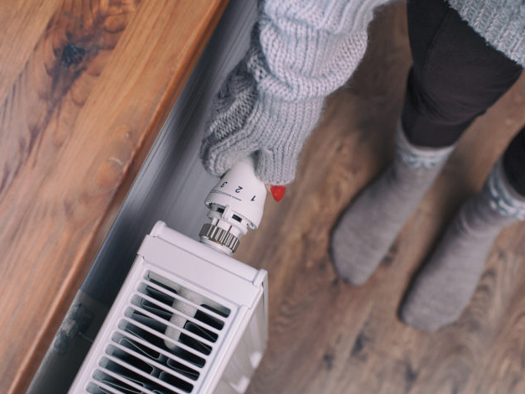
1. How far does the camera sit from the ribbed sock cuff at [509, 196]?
770 millimetres from the camera.
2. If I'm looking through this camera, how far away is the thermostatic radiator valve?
Its depth is about 546 millimetres.
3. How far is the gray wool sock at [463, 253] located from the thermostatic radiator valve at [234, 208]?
My estimate is 477 millimetres.
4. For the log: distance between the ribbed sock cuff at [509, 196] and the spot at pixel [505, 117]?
Best guess: 280 millimetres.
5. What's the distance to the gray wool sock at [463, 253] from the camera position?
Looks like 911 millimetres.
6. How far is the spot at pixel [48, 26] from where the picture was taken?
That's 516 millimetres.
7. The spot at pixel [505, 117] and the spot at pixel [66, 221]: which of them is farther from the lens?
I'd go with the spot at pixel [505, 117].
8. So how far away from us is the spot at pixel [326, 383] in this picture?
924 millimetres.
